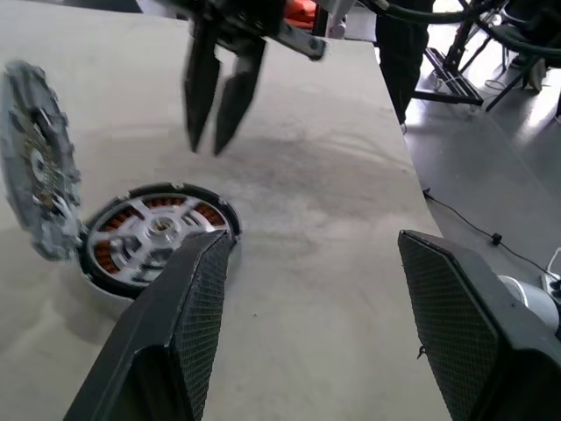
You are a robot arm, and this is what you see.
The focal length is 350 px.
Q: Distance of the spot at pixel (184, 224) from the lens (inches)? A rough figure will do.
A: That's 8in.
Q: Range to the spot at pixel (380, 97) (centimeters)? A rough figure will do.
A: About 43cm.
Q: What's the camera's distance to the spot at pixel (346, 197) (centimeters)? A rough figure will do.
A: The camera is 28cm from the spot at pixel (346, 197).
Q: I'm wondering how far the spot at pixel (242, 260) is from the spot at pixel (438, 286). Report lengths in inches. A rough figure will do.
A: It comes to 6in.
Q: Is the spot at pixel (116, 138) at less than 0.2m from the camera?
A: no
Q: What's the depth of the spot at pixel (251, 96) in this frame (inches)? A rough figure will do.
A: It's 8in away.
